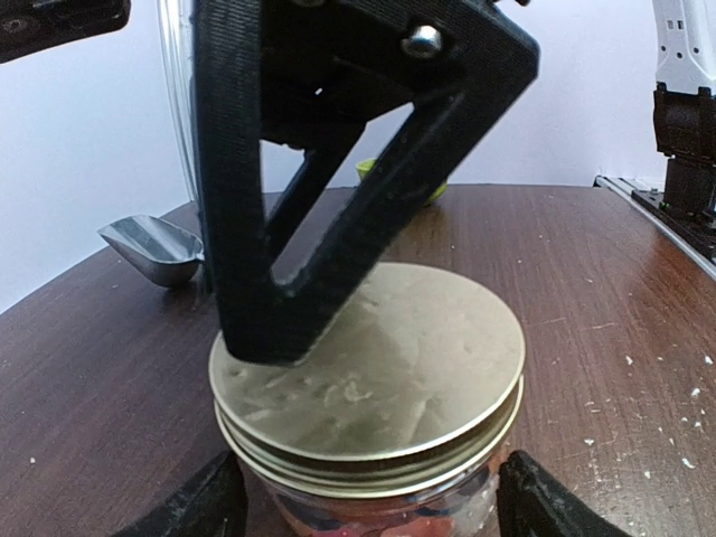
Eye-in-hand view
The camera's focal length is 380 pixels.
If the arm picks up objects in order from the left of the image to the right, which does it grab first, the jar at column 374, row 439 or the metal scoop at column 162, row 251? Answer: the metal scoop
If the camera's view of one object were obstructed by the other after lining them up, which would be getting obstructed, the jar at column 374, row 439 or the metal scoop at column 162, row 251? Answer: the metal scoop
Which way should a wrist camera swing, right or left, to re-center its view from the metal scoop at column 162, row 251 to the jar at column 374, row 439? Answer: right
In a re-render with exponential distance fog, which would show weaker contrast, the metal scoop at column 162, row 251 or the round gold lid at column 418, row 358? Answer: the metal scoop
